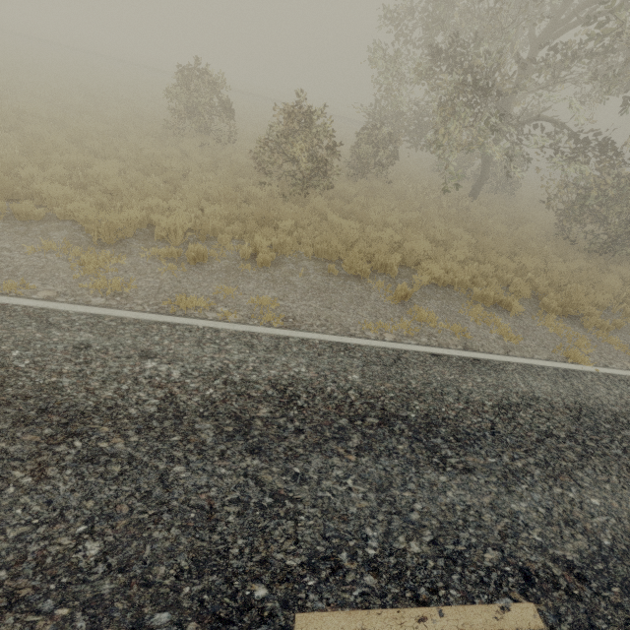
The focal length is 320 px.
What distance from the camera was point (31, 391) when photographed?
3.52m

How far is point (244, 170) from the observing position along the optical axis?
1209cm

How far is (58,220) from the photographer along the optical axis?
6949 millimetres

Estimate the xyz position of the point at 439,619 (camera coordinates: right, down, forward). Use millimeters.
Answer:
(1055, 2582, 2670)

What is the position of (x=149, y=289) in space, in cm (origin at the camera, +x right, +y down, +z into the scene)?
(-302, -46, 573)

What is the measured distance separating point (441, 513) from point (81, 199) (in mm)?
9883

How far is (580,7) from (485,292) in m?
12.5

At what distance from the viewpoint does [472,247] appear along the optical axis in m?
11.2

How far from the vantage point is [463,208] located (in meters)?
15.6

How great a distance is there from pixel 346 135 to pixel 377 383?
2720 cm

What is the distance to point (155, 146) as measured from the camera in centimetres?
1223

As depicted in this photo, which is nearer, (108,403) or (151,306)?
(108,403)

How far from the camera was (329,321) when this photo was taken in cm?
614

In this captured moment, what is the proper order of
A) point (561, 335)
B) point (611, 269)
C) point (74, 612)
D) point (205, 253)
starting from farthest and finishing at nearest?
1. point (611, 269)
2. point (561, 335)
3. point (205, 253)
4. point (74, 612)

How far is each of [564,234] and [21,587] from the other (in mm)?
18072

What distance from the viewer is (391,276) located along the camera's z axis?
326 inches

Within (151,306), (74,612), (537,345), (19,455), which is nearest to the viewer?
(74,612)

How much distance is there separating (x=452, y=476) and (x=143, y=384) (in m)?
3.92

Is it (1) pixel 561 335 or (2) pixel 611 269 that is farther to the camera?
(2) pixel 611 269

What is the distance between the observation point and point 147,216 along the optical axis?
25.6 ft

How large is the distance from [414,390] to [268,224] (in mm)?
6204

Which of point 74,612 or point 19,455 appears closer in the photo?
point 74,612

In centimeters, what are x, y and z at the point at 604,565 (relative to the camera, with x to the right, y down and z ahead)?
(305, 264, 332)
